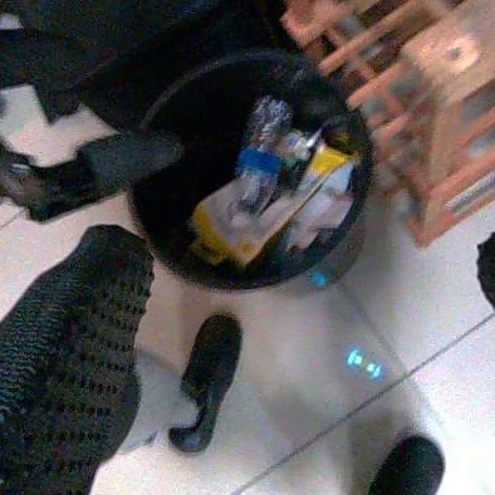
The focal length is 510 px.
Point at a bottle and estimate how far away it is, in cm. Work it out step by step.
Pixel: (266, 126)
Opposite edges: (247, 215), (274, 98)
Span in pixels = √((274 − 247)² + (215 − 98)²) = 120 px
Actual span ≈ 13.5 cm
Distance = focal length × actual span ÷ span in pixels = 510 × 13.5 ÷ 120 = 57.4 cm
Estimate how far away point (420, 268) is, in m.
0.65
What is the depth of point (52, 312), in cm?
6.9
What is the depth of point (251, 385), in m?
0.67
